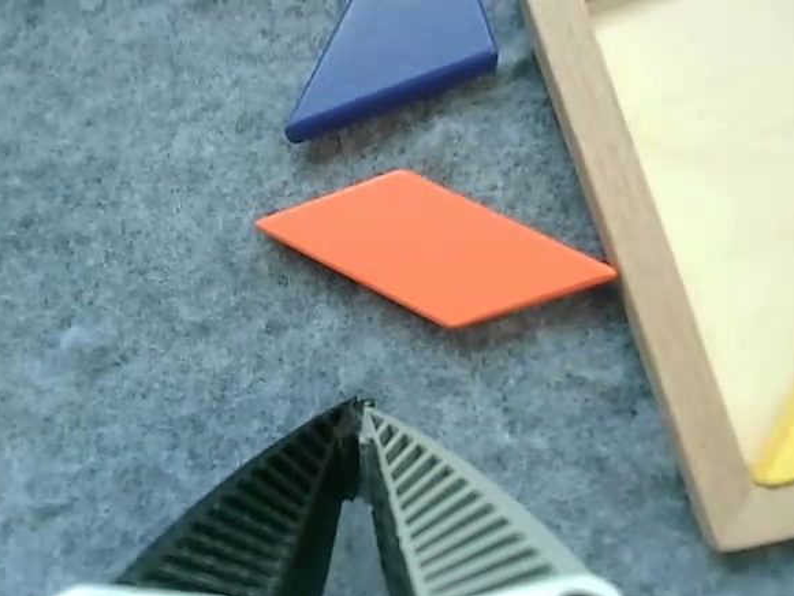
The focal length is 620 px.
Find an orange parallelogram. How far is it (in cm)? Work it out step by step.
Position in the image: (436, 252)
Edge pixels: (408, 307), (461, 196)
Size in pixels = sqrt((461 - 408)^2 + (307 - 196)^2) = 123 px
Real size ≈ 2.5 cm
Distance = focal length * real size / size in pixels = 620 * 2.5 / 123 = 12.6 cm
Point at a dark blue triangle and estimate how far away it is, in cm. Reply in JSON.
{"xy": [394, 53], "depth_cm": 12.8}
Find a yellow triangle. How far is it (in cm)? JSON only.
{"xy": [785, 461], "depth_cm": 11.2}
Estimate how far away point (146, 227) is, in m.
0.144
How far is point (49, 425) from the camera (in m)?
0.145
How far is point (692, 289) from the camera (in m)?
0.122
